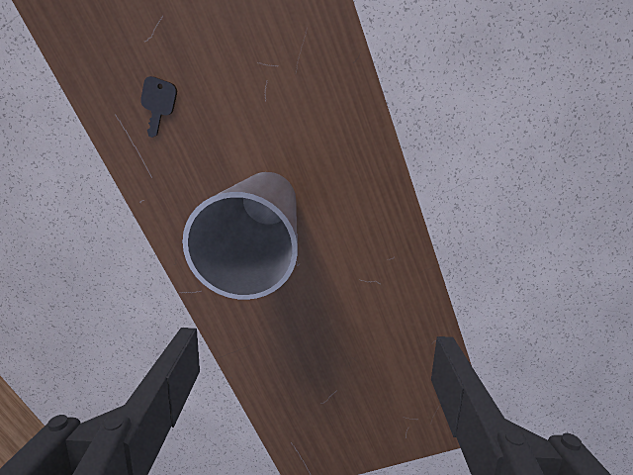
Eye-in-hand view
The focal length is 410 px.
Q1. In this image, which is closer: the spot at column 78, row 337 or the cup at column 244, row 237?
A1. the cup at column 244, row 237

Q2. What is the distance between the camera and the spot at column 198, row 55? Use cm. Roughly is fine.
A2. 30 cm

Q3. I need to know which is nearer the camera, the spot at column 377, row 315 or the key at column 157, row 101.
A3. the key at column 157, row 101

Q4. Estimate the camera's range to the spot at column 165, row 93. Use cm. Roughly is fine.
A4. 31 cm

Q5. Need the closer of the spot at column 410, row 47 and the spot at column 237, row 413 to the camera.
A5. the spot at column 410, row 47

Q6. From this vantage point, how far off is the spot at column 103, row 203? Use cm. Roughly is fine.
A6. 34 cm

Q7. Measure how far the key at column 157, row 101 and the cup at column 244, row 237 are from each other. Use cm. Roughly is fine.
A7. 12 cm

